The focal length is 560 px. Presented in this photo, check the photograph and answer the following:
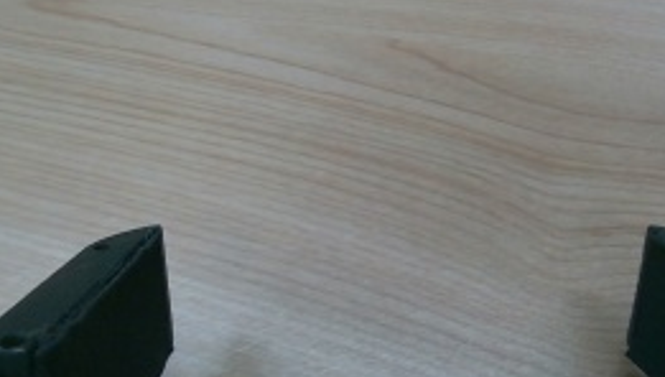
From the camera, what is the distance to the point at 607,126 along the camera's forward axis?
0.131 meters

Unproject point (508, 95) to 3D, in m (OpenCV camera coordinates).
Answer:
(0.044, -0.023, 0.139)

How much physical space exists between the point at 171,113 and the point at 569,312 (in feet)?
0.354

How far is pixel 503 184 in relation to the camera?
125 mm

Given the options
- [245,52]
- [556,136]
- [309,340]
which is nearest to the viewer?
[309,340]

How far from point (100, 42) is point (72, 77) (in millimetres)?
15

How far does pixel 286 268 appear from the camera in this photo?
12.0 cm

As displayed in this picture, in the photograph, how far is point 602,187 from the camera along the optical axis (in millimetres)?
122

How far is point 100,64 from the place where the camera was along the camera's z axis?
162mm

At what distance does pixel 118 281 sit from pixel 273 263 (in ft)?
0.158

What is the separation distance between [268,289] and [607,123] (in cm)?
8.9

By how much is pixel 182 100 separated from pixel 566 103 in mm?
99

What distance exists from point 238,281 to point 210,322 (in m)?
0.010

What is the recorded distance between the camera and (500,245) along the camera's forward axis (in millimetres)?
117

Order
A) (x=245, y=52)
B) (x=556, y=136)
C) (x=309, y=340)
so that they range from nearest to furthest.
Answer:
1. (x=309, y=340)
2. (x=556, y=136)
3. (x=245, y=52)

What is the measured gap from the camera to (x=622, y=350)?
10.3cm

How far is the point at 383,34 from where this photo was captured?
0.156m

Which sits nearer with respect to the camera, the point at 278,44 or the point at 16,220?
the point at 16,220

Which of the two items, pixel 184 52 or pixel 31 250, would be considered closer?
pixel 31 250

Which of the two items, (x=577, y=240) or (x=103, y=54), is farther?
(x=103, y=54)

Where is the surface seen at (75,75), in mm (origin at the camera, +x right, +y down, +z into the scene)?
(-73, -32, 161)

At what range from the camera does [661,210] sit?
0.117 meters

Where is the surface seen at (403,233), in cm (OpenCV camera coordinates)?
(1.6, 1.0, 12.1)
